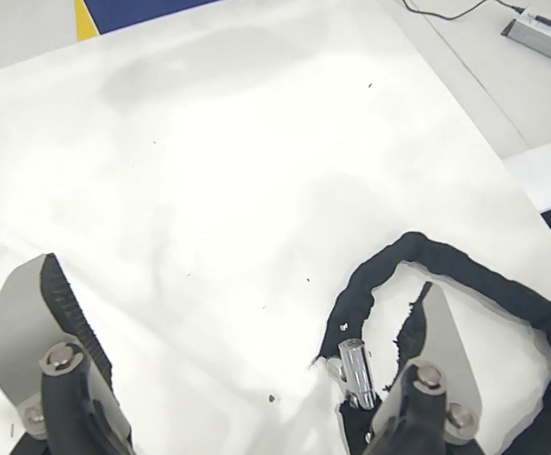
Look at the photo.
Tell me the distance from the viewpoint to the spot at <324, 314>. Tell me briefly.
Answer: The z-distance from the camera to the spot at <324, 314> is 29.0 centimeters.
Tell me the distance from the viewpoint to the shiny metal tube @ <356, 372>. Tell me briefly.
Answer: The z-distance from the camera to the shiny metal tube @ <356, 372> is 23.9 centimeters.
Tell me the distance from the viewpoint to the spot at <490, 246>. Tell me briefly.
Answer: The z-distance from the camera to the spot at <490, 246> is 31.6 centimeters.
Tell me the distance from the viewpoint to the spot at <361, 413>. Tell me briefly.
Answer: The z-distance from the camera to the spot at <361, 413> is 22.8 centimeters.
Tell me the distance from the viewpoint to the spot at <375, 151>. Tell me briefly.
Answer: The z-distance from the camera to the spot at <375, 151> is 37.4 centimeters.
Tell me the distance from the viewpoint to the spot at <509, 295>. Tell me briefly.
Answer: The z-distance from the camera to the spot at <509, 295> is 27.4 centimeters.
The spot at <288, 220> is how far from the camera? Tell me briefly.
Answer: From where the picture was taken, the spot at <288, 220> is about 33.7 centimeters away.
What's the z-distance of the spot at <212, 148> from the camera? Tell me briefly.
Answer: The distance from the camera to the spot at <212, 148> is 38.5 centimeters.
